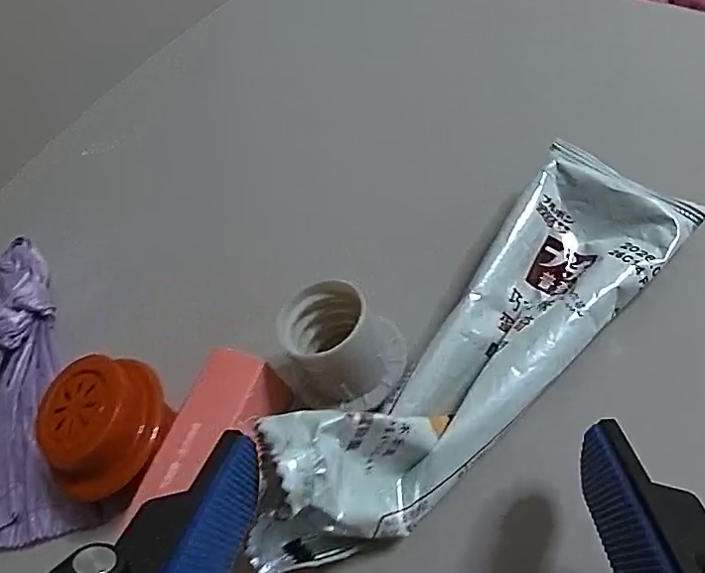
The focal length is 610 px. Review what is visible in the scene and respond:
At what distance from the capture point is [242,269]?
8.53 inches

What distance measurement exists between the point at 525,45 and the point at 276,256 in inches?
5.58

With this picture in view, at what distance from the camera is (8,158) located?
0.363 meters

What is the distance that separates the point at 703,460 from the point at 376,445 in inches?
2.96

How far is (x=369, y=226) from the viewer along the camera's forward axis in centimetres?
20.6

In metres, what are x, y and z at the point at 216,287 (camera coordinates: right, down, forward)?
(-0.049, 0.000, 0.215)

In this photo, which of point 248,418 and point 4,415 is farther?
point 4,415

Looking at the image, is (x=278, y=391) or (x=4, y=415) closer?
(x=278, y=391)

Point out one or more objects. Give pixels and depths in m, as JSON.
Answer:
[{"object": "silver wrapper", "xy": [516, 331], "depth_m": 0.147}]

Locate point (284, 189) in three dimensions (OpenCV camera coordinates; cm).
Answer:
(-2.7, -3.8, 23.7)

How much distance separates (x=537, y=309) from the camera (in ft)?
0.489

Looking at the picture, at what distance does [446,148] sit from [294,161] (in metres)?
0.065

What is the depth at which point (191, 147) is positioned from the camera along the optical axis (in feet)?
0.946

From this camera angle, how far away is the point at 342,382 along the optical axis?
0.154m

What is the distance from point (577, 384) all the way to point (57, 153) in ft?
1.138

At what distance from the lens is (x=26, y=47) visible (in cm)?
33.9

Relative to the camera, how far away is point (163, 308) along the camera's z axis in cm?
22.0

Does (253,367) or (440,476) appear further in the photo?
(253,367)
